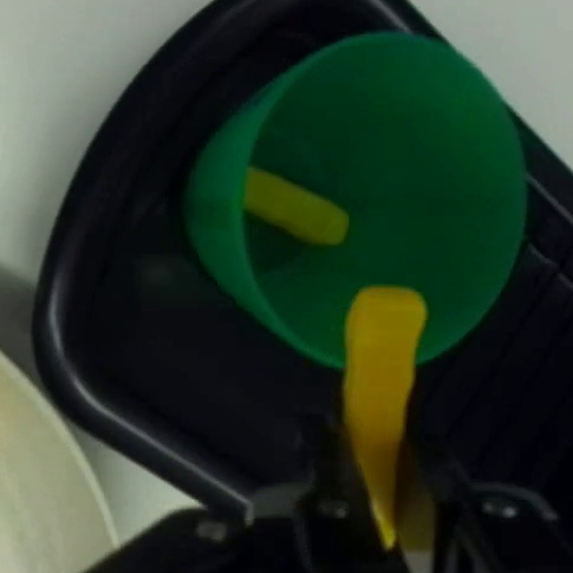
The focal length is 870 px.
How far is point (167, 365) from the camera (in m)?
0.274
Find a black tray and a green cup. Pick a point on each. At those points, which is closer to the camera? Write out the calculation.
Black tray: at (568, 403), depth ~ 32.6 cm
Green cup: at (379, 125), depth ~ 24.1 cm
Depths: 24.1 < 32.6
Closer: green cup
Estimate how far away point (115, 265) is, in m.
0.263
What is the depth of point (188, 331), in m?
0.275
